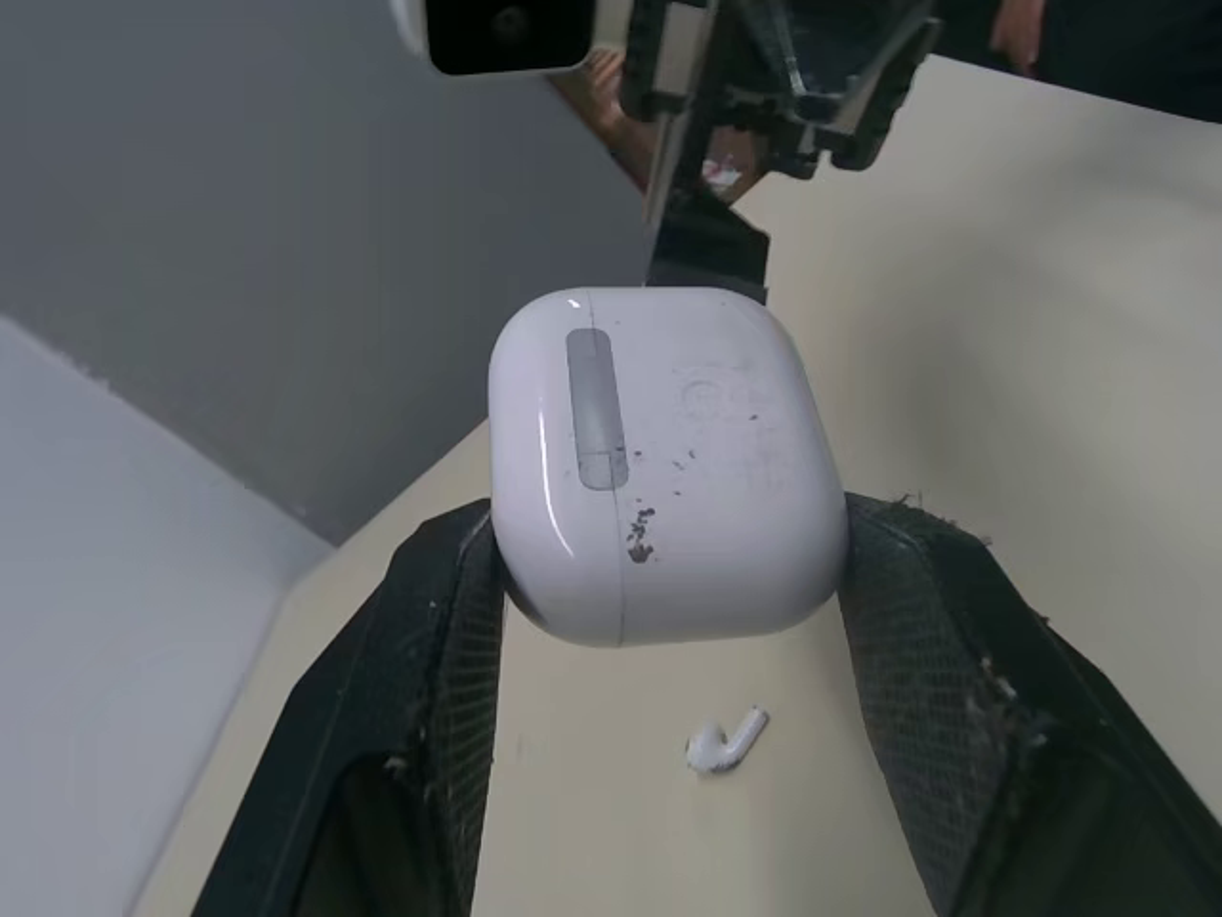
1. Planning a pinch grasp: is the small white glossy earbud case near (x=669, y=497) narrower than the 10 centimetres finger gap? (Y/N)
Y
